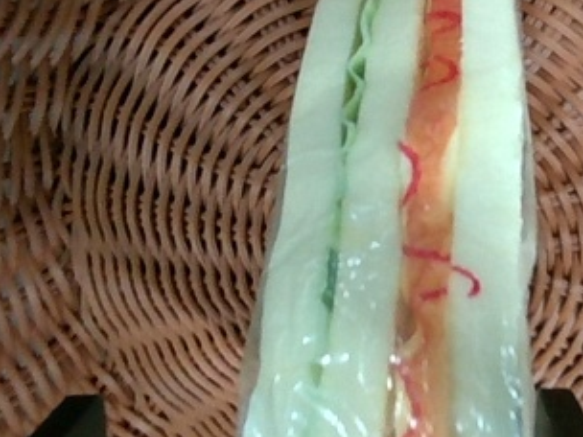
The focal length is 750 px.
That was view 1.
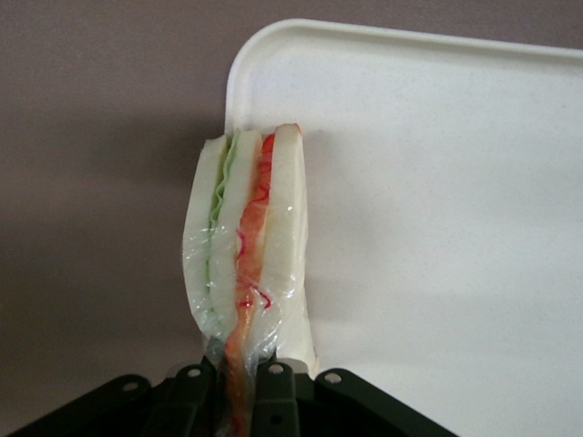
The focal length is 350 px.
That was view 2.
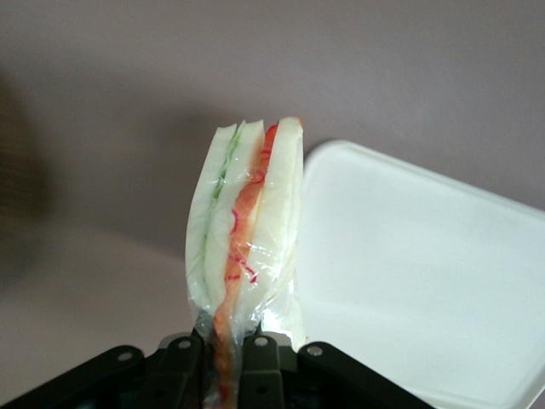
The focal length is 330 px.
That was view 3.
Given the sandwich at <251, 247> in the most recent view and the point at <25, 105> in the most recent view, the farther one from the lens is the point at <25, 105> in the most recent view.
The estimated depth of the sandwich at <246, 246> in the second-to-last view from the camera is 13.2 centimeters.
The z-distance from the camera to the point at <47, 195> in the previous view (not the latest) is 20.9 centimeters.
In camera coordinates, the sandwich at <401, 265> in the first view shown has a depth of 13.8 centimeters.
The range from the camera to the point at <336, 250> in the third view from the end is 14.3 centimeters.
